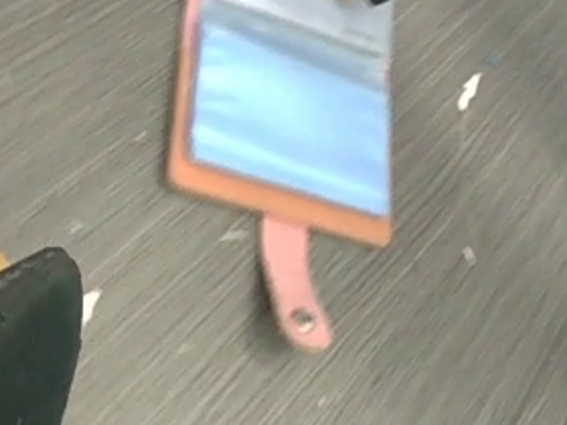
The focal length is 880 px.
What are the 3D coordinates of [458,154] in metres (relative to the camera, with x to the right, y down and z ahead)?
(0.085, -0.028, 0.419)

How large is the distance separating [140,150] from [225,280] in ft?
0.186

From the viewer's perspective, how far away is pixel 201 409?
1.004ft

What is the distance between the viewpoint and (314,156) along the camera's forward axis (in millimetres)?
359

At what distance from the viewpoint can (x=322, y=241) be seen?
1.174 feet

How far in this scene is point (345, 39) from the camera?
1.263 feet

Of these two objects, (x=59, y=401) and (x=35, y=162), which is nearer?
(x=59, y=401)

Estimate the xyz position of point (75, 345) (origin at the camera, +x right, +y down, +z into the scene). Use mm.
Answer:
(-35, 22, 153)

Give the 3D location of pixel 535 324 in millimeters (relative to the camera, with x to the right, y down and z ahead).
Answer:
(121, 53, 411)

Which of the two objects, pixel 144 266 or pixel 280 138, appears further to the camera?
pixel 280 138

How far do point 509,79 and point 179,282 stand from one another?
0.235 metres

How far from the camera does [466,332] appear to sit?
386mm

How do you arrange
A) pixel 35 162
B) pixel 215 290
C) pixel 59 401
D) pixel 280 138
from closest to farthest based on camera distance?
pixel 59 401 < pixel 35 162 < pixel 215 290 < pixel 280 138

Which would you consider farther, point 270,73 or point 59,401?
point 270,73

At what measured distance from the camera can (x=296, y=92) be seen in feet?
1.190

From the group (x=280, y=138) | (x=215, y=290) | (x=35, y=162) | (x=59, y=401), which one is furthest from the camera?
(x=280, y=138)

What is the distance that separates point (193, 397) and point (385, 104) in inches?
6.34

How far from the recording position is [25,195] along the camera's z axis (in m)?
0.295

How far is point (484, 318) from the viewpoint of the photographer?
39.5cm

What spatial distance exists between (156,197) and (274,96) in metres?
0.068

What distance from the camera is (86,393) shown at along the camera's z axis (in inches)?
11.29

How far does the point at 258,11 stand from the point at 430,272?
13.5cm

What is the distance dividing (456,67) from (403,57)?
3.6 cm
